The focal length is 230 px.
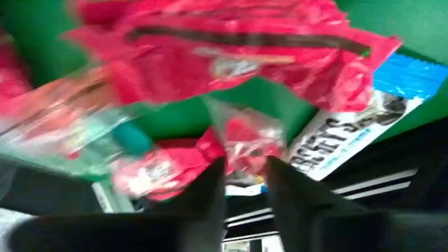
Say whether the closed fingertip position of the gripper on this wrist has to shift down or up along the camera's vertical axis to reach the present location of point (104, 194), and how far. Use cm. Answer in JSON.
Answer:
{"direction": "down", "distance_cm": 4.2}

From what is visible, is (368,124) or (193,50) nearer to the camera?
(193,50)

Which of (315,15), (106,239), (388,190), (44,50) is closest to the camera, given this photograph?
(106,239)

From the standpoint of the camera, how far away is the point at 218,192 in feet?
0.243

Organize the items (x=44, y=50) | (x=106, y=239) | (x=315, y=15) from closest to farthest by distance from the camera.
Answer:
(x=106, y=239) → (x=315, y=15) → (x=44, y=50)

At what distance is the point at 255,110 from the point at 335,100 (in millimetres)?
41

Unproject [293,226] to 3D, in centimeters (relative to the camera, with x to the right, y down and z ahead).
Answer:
(2.1, 3.2, 7.3)

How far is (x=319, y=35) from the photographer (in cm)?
5.8

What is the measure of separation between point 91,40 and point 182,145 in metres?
0.073

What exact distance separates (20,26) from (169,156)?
79mm

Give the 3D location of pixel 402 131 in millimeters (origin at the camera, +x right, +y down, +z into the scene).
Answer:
(82, 2, 106)

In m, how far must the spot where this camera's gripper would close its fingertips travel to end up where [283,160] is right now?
0.019

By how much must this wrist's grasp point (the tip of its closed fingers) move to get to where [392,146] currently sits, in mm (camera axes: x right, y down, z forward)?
(71, -9, 3)

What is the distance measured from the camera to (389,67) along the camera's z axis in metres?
0.076

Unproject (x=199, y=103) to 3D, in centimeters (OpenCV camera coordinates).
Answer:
(-1.3, -1.1, 10.4)

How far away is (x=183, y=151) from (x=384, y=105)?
9.3cm

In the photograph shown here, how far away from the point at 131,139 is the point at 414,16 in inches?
4.88

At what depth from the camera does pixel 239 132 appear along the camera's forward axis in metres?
0.104

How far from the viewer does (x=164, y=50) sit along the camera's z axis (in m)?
0.061

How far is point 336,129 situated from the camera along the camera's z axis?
9.5cm

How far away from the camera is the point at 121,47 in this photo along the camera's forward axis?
2.36 inches

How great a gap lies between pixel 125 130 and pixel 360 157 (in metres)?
0.125

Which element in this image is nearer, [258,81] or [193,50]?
[193,50]

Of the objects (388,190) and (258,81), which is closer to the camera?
(258,81)

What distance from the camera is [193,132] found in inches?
4.84

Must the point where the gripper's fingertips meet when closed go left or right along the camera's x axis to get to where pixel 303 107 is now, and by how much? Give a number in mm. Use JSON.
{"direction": "right", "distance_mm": 22}

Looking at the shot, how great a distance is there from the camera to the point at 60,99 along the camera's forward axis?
0.294 feet
